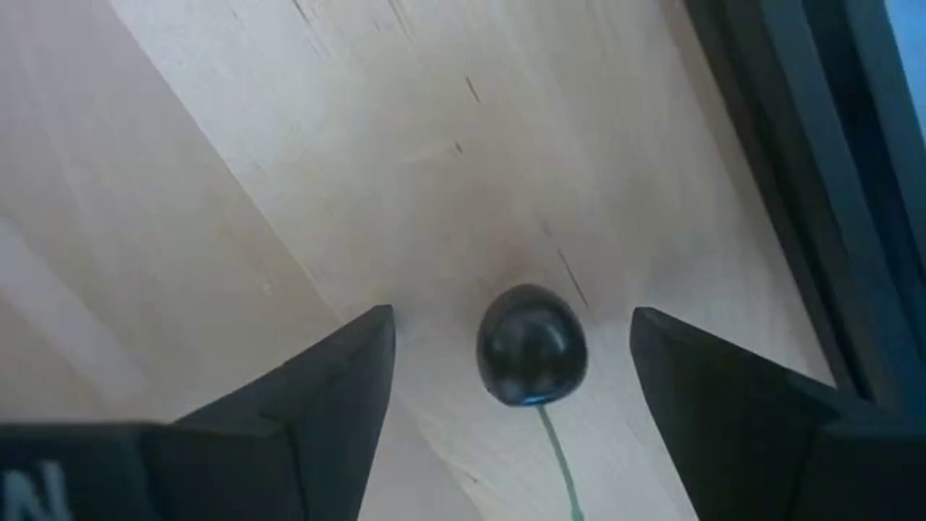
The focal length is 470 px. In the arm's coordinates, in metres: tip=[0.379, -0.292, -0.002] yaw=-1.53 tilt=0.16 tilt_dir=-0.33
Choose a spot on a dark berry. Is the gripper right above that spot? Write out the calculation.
Dark berry: at (531, 345)
Going straight down, the gripper lands at: (508, 339)
Error right in the image: about 0.004 m
Error up in the image: about 0.003 m
Image right, in the arm's axes = (cos(yaw), sin(yaw)) = (cos(-1.53), sin(-1.53)) = (0.041, -0.999)
Image up, in the arm's axes = (-sin(yaw), cos(yaw)) = (0.999, 0.041)
Move = error right * image right + error up * image up = 0.004 * (0.041, -0.999) + 0.003 * (0.999, 0.041) = (0.003, -0.004) m
New position = tip + move = (0.379, -0.292) + (0.003, -0.004) = (0.382, -0.296) m
Distance to move = sqrt(0.003^2 + (-0.004)^2) = 0.005 m
Lined up (within 0.02 m)? 0.005 < 0.02, so yes
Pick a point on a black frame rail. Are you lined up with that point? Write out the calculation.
Black frame rail: at (810, 145)
Going straight down, the gripper lands at: (508, 339)
Error right in the image: about 0.055 m
Error up in the image: about 0.044 m
Image right, in the arm's axes = (cos(yaw), sin(yaw)) = (cos(-1.53), sin(-1.53)) = (0.041, -0.999)
Image up, in the arm's axes = (-sin(yaw), cos(yaw)) = (0.999, 0.041)
Move = error right * image right + error up * image up = 0.055 * (0.041, -0.999) + 0.044 * (0.999, 0.041) = (0.046, -0.053) m
New position = tip + move = (0.379, -0.292) + (0.046, -0.053) = (0.425, -0.345) m
Distance to move = sqrt(0.046^2 + (-0.053)^2) = 0.070 m
Lined up (within 0.02 m)? 0.070 >= 0.02, so no
